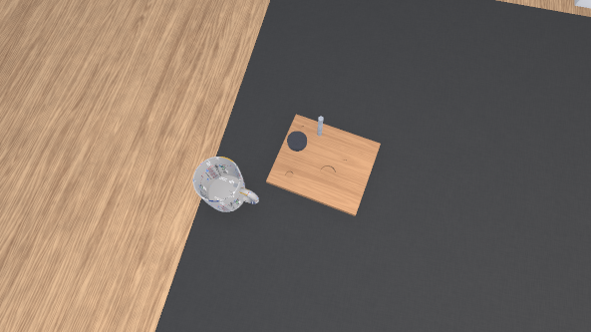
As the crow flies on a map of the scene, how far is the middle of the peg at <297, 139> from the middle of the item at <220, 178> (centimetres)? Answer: 16
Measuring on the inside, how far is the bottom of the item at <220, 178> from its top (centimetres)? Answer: 8
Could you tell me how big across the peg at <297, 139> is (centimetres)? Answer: 4
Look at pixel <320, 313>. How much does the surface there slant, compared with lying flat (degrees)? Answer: 0
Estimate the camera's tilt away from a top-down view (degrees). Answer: 20
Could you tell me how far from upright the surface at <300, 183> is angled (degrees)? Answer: 90
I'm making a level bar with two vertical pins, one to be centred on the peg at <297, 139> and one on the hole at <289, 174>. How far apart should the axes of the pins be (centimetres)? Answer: 6
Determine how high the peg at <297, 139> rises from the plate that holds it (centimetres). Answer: 1
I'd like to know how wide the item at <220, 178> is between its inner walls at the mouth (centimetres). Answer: 7
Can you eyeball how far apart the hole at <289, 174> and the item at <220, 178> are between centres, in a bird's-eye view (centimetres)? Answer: 12
